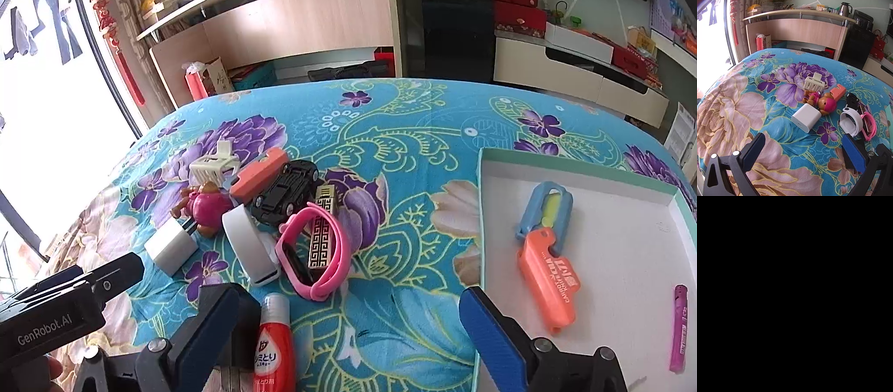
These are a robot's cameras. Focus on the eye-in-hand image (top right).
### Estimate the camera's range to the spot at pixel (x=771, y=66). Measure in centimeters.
31.5 cm

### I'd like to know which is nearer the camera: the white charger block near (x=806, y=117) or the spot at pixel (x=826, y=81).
the white charger block near (x=806, y=117)

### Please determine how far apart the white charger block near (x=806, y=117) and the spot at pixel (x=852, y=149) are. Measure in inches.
4.0 in

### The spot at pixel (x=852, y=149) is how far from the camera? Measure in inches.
2.8 in

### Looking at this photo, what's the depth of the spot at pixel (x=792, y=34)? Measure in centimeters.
122.0 cm

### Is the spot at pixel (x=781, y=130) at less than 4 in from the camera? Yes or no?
no

